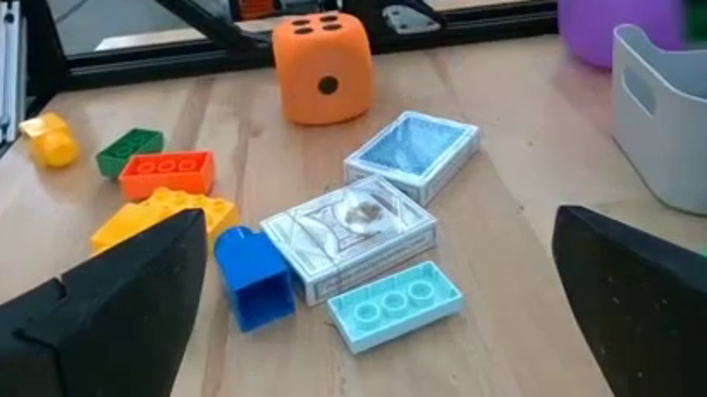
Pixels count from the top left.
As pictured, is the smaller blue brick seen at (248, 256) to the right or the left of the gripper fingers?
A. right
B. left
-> B. left
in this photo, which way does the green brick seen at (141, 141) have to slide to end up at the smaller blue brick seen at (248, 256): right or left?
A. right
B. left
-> A. right
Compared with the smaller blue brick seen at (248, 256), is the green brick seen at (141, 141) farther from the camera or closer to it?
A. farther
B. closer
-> A. farther
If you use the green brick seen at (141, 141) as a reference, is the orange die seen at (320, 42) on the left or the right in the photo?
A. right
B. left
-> A. right
